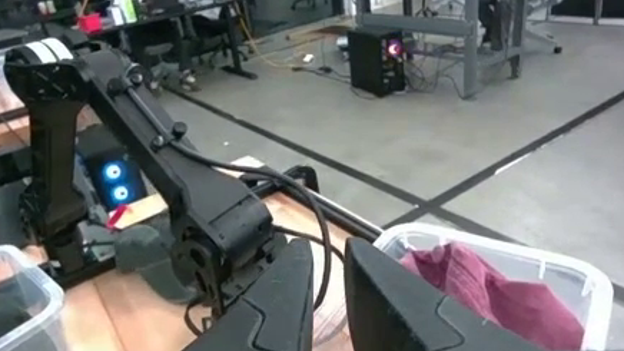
> Is the distance from the camera to the surface at 92,245 smaller than the distance from the camera to the surface at 139,338?
1: No
2: Yes
1
> Give me the range from the camera to the surface at 93,141.
1: 435 centimetres
2: 221 centimetres
2
> At what distance from the camera does the surface at 588,219 appear?
1: 208 centimetres
2: 125 centimetres
1
> What's the depth of the surface at 474,126 in this frame?
1: 576 centimetres
2: 305 centimetres
2
> What depth does the camera see the surface at 105,156 at?
1: 436 centimetres
2: 209 centimetres
2
> Less than 240 centimetres from the camera: is that where the surface at 63,17 is?
1: No
2: Yes
1
